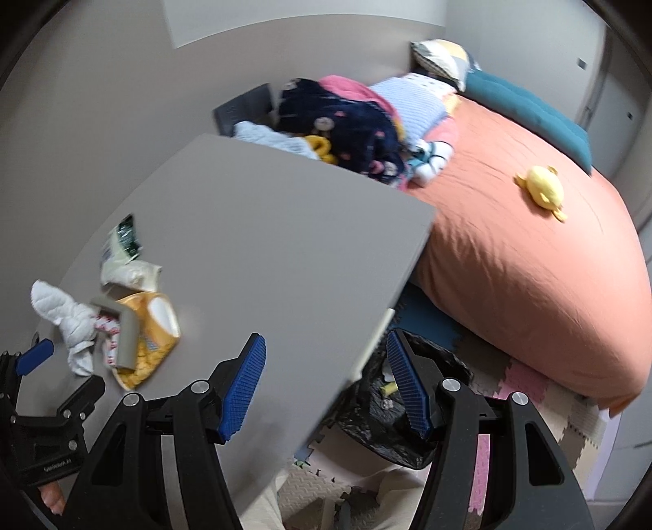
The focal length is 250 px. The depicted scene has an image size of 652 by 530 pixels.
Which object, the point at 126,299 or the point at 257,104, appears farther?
the point at 257,104

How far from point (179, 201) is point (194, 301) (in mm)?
188

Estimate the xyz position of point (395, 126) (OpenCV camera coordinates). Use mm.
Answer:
(156, -331, 479)

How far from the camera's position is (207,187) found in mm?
344

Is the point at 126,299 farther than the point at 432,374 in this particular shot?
Yes

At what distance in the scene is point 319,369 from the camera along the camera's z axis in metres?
0.212

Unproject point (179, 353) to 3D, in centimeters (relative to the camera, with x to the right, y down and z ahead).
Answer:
(-15.3, 8.2, 22.0)

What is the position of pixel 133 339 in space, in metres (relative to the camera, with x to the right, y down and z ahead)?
(-0.179, 0.061, 0.176)

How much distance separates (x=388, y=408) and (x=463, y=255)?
1.956ft

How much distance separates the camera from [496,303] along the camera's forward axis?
684mm

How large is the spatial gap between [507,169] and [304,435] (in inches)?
44.62

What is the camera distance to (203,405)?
6.6cm

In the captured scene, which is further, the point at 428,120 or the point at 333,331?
the point at 428,120

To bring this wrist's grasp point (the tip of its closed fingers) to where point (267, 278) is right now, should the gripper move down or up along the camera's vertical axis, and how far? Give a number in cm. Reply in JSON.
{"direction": "up", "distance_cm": 3.2}

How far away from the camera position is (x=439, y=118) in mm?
758

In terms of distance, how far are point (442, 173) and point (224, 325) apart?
802 millimetres

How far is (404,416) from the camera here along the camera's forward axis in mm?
780

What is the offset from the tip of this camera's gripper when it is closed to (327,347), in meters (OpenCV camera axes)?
(0.000, 0.030, 0.093)

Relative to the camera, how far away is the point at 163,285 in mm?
262

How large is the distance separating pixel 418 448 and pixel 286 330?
0.679m

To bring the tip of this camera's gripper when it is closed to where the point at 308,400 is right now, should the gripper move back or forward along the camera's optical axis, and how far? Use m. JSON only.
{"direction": "forward", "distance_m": 0.070}

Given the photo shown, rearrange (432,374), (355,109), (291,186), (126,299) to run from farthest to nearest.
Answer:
(355,109) > (291,186) > (126,299) > (432,374)

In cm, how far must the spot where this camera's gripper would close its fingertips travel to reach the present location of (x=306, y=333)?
10.4

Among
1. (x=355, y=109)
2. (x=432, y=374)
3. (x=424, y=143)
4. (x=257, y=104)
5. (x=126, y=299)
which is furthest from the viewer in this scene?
(x=424, y=143)

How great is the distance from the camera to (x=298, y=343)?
22.5 cm

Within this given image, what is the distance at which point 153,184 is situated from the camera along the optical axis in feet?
1.215

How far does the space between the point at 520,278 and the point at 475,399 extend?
754 mm
